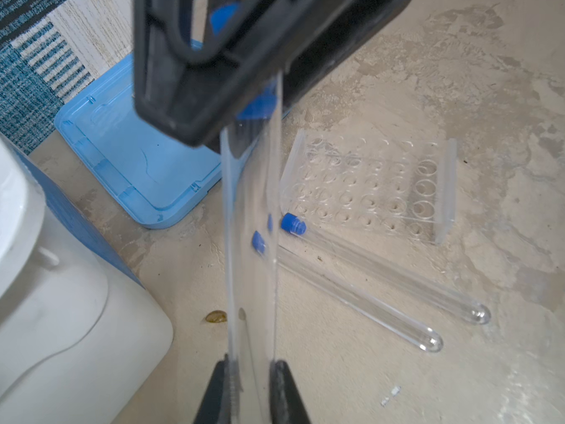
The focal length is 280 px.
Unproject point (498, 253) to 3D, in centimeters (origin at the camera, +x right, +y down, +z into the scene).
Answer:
(16.1, 3.0, 22.9)

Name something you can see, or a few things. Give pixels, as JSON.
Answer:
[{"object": "clear blue-capped tube", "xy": [249, 257]}, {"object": "clear rack", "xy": [374, 186]}]

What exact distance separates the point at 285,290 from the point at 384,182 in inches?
5.23

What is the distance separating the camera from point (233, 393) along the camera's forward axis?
0.076 metres

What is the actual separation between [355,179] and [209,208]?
151 millimetres

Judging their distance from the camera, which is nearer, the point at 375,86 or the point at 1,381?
the point at 1,381

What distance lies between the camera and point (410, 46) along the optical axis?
1.215ft

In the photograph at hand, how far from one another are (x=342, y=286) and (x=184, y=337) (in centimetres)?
13.7

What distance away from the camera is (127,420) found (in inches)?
8.09

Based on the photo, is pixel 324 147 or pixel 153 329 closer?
pixel 153 329

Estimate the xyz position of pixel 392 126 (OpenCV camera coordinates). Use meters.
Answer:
(0.113, -0.083, 0.309)

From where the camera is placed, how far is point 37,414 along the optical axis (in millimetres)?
135

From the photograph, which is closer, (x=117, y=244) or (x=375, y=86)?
(x=117, y=244)

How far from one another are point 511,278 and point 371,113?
0.192 metres

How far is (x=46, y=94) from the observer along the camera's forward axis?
0.441 m

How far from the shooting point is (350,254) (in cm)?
24.5

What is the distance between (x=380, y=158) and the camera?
29.0 centimetres

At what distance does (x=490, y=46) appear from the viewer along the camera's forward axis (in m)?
0.344
